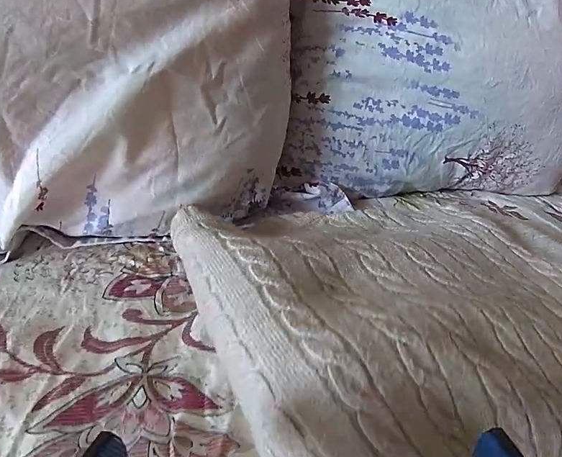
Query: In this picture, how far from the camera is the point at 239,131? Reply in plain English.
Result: The z-distance from the camera to the point at 239,131 is 29.7 cm.
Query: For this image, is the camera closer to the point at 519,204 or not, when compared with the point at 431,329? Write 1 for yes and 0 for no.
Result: 0
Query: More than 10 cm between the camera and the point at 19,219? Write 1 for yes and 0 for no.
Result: 1
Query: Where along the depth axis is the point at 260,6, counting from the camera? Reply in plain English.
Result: From where the picture was taken, the point at 260,6 is about 28.0 cm away.
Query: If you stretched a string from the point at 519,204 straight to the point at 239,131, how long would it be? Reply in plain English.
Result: The 3D distance between the point at 519,204 and the point at 239,131 comes to 32.0 cm.
